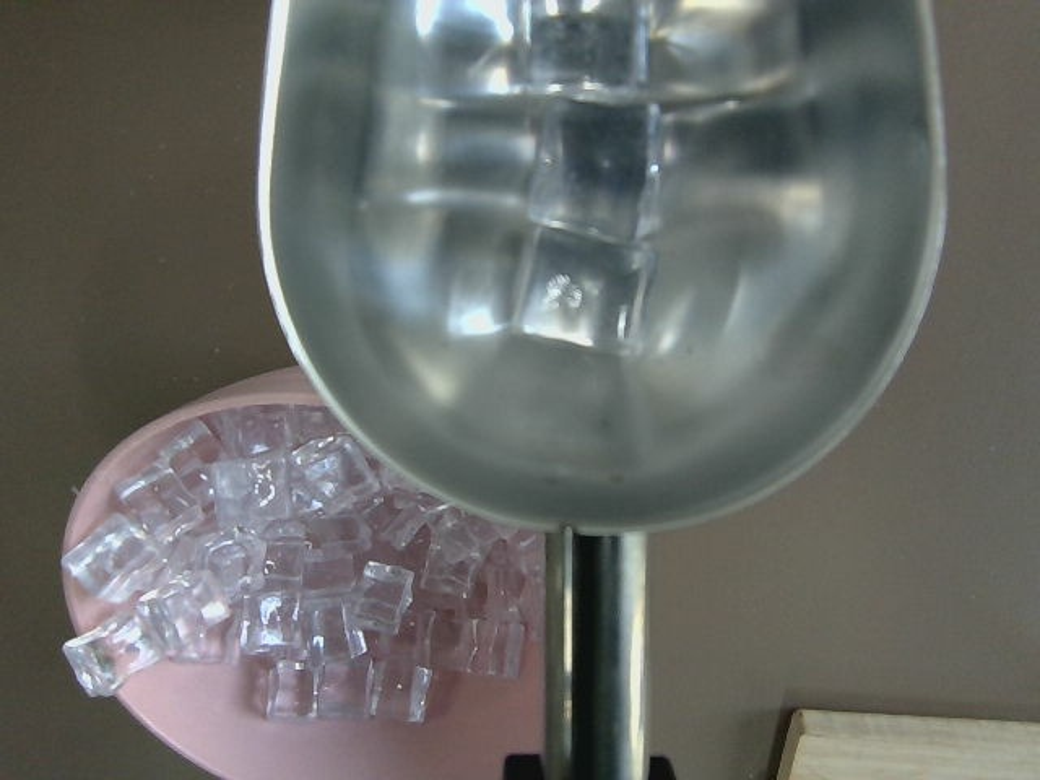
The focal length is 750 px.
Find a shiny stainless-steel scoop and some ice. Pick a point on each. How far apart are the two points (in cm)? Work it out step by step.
Shiny stainless-steel scoop: pixel (602, 252), depth ≈ 11.5 cm
Ice: pixel (114, 650), depth ≈ 27.2 cm
Gap in the image plane ≈ 19.8 cm
Depth gap = 27.2 − 11.5 = 15.7 cm
Total distance = √(gap in the image plane² + depth gap²) = √(19.8² + 15.7²) = 25.3 cm
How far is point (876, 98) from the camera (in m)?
0.112
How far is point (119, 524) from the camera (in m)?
0.266
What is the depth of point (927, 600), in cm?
35.4
